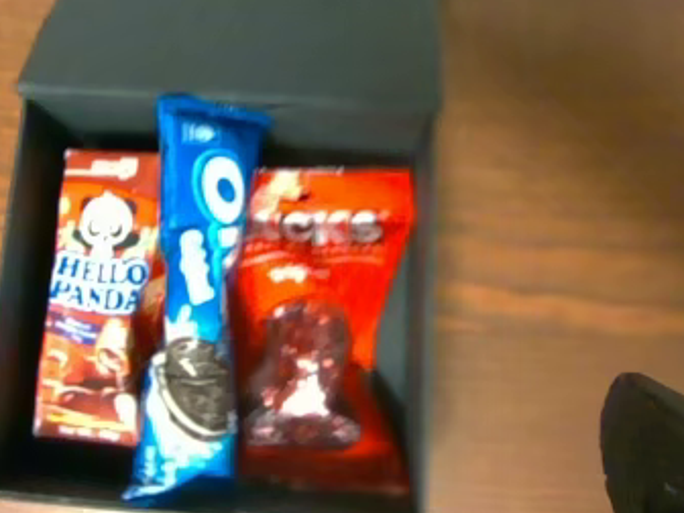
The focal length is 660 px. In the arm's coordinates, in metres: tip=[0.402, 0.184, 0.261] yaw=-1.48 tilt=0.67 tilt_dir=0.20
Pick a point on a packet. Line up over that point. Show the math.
Packet: at (330, 212)
Going straight down, the gripper lands at: (315, 372)
Error right in the image ≈ 0.009 m
Error up in the image ≈ 0.077 m
Image right, in the arm's axes = (cos(yaw), sin(yaw)) = (cos(-1.48), sin(-1.48)) = (0.091, -0.996)
Image up, in the arm's axes = (-sin(yaw), cos(yaw)) = (0.996, 0.091)
Move = error right × image right + error up × image up = 0.009 × (0.091, -0.996) + 0.077 × (0.996, 0.091) = (0.078, -0.002) m
Goal = tip + move = (0.402, 0.184) + (0.078, -0.002) = (0.480, 0.182) m
Distance to move = √(0.078² + (-0.002)²) = 0.078 m
Lined up before moving (within 0.02 m)? 0.078 ≥ 0.02, so no
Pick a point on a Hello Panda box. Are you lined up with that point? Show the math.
Hello Panda box: at (104, 290)
Going straight down, the gripper lands at: (315, 372)
Error right in the image ≈ -0.099 m
Error up in the image ≈ 0.037 m
Image right, in the arm's axes = (cos(yaw), sin(yaw)) = (cos(-1.48), sin(-1.48)) = (0.091, -0.996)
Image up, in the arm's axes = (-sin(yaw), cos(yaw)) = (0.996, 0.091)
Move = error right × image right + error up × image up = -0.099 × (0.091, -0.996) + 0.037 × (0.996, 0.091) = (0.028, 0.102) m
Goal = tip + move = (0.402, 0.184) + (0.028, 0.102) = (0.430, 0.286) m
Distance to move = √(0.028² + 0.102²) = 0.106 m
Lined up (within 0.02 m)? 0.106 ≥ 0.02, so no
